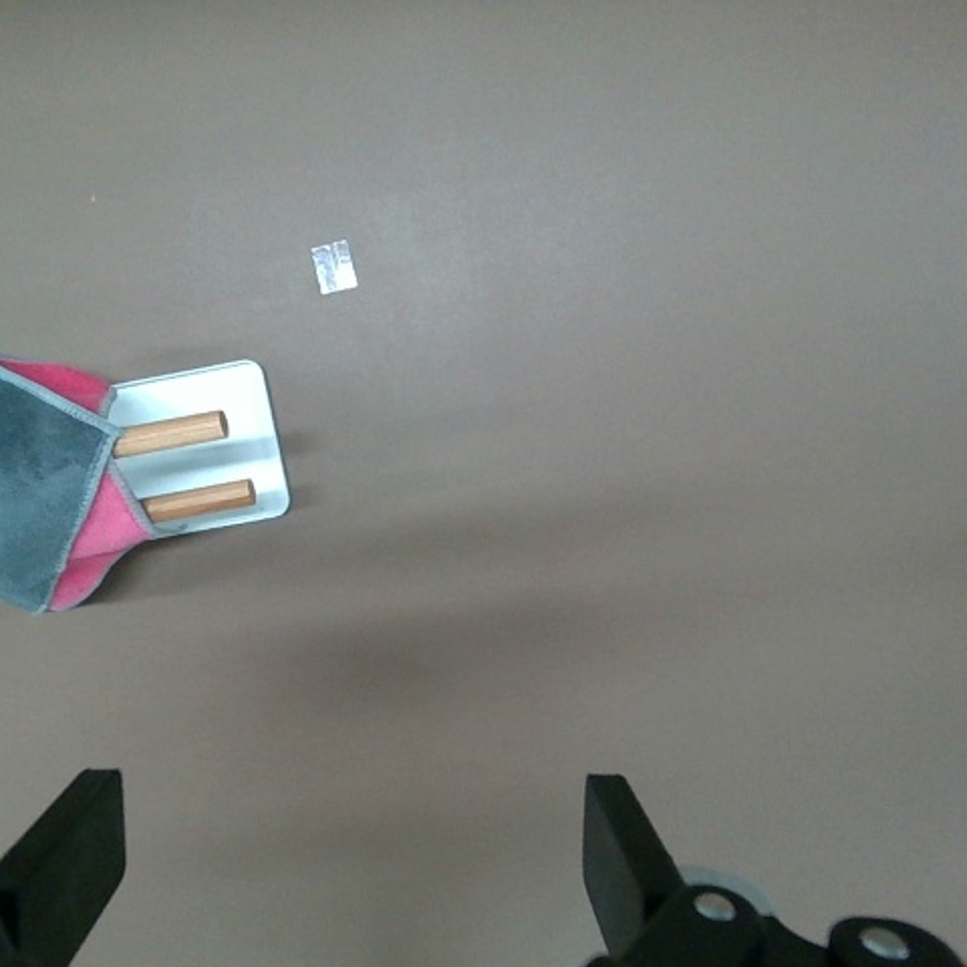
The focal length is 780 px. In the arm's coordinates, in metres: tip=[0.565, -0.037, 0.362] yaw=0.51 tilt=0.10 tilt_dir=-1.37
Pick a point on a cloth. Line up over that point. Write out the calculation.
Cloth: pixel (19, 508)
Where the gripper would land: (408, 486)
Offset right in the image ≈ -0.199 m
Offset up in the image ≈ 0.014 m (as if seen from straight overhead; perspective puts the point's pixel below the landing spot)
Image right, in the arm's axes = (cos(yaw), sin(yaw)) = (cos(0.51), sin(0.51)) = (0.873, 0.488)
Image up, in the arm's axes = (-sin(yaw), cos(yaw)) = (-0.488, 0.873)
Move = offset right × image right + offset up × image up = -0.199 × (0.873, 0.488) + 0.014 × (-0.488, 0.873) = (-0.181, -0.085) m
Goal = tip + move = (0.565, -0.037) + (-0.181, -0.085) = (0.384, -0.122) m
Length of the move = √((-0.181)² + (-0.085)²) = 0.200 m
Lined up before moving (within 0.02 m)? 0.200 ≥ 0.02, so no
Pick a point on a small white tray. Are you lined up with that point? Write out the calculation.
Small white tray: pixel (232, 387)
Where the gripper would land: (408, 486)
Offset right in the image ≈ -0.115 m
Offset up in the image ≈ 0.069 m
Image right, in the arm's axes = (cos(yaw), sin(yaw)) = (cos(0.51), sin(0.51)) = (0.873, 0.488)
Image up, in the arm's axes = (-sin(yaw), cos(yaw)) = (-0.488, 0.873)
Move = offset right × image right + offset up × image up = -0.115 × (0.873, 0.488) + 0.069 × (-0.488, 0.873) = (-0.134, 0.004) m
Goal = tip + move = (0.565, -0.037) + (-0.134, 0.004) = (0.431, -0.033) m
Length of the move = √((-0.134)² + 0.004²) = 0.134 m
Lined up (within 0.02 m)? 0.134 ≥ 0.02, so no
